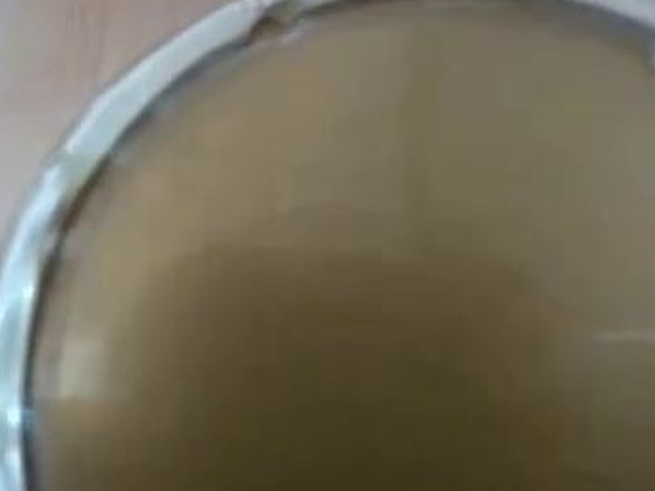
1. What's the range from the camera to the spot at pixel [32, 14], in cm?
17.3 centimeters
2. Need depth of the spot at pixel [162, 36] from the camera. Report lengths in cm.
17.4 centimeters
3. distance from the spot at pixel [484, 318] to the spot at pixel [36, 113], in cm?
15.1 centimeters
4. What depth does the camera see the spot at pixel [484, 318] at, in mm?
51 millimeters
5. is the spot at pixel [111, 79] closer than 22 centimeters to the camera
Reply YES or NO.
YES
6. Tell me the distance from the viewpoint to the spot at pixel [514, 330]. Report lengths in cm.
5.1 centimeters
